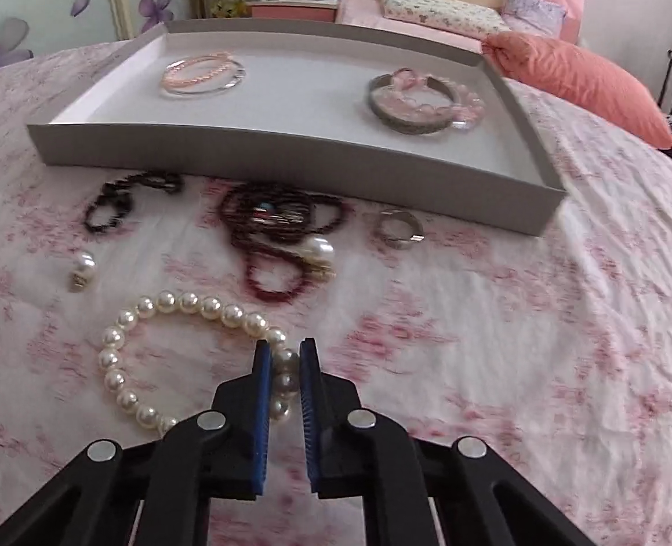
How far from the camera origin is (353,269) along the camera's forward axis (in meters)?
0.156

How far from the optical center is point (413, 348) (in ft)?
0.450

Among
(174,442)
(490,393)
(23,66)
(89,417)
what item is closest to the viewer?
(174,442)

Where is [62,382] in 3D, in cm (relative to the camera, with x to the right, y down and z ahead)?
(-10.6, 4.6, 10.6)

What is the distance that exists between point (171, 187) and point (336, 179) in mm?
85

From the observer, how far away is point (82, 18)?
81.9 centimetres

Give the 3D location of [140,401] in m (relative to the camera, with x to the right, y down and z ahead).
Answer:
(-0.069, 0.048, 0.110)

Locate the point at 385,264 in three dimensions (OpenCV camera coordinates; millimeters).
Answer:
(22, -4, 159)

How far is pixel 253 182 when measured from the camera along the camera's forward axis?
177 millimetres

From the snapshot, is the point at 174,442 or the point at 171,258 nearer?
the point at 174,442

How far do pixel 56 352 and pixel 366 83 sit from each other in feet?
0.907

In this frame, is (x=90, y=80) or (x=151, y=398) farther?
(x=90, y=80)

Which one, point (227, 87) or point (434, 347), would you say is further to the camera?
point (227, 87)

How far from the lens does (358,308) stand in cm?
14.5

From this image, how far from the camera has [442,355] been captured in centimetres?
13.7

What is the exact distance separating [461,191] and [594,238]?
0.116 m

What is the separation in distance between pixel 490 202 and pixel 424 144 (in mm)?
73

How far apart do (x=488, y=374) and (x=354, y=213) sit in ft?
0.321

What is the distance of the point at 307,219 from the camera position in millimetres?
166

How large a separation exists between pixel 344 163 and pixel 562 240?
0.451 feet

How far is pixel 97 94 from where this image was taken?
213 mm

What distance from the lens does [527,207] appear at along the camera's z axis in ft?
0.540

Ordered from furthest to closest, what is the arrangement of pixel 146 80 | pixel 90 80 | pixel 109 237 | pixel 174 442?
pixel 146 80 → pixel 90 80 → pixel 109 237 → pixel 174 442
